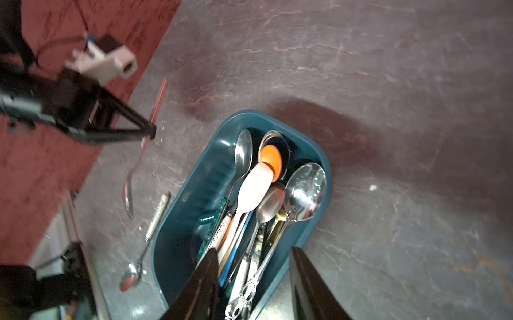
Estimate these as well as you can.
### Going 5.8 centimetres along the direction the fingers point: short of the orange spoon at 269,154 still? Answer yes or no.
yes

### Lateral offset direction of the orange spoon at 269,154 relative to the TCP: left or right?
right

